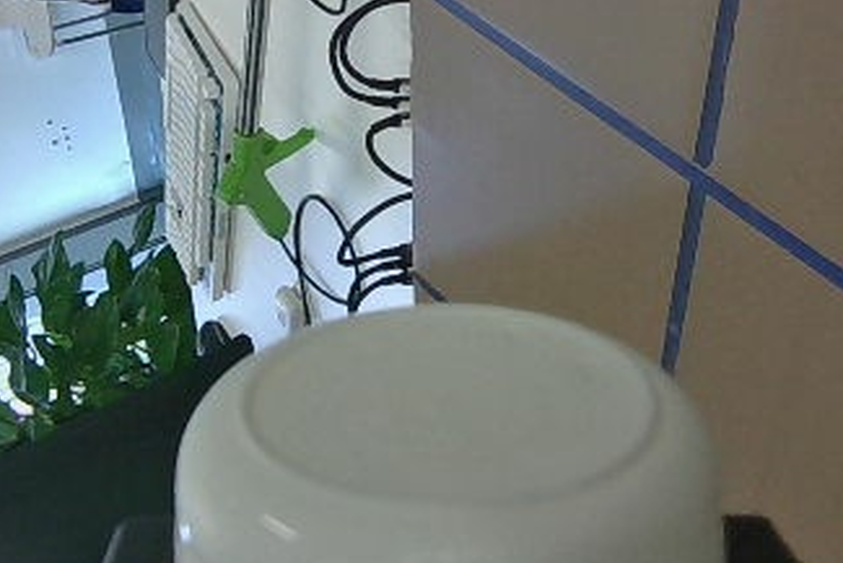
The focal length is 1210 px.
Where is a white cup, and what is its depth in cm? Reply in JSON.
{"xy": [447, 540], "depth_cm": 10.5}
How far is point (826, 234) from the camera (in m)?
0.50
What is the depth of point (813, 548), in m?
0.58
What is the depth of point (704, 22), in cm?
51.9
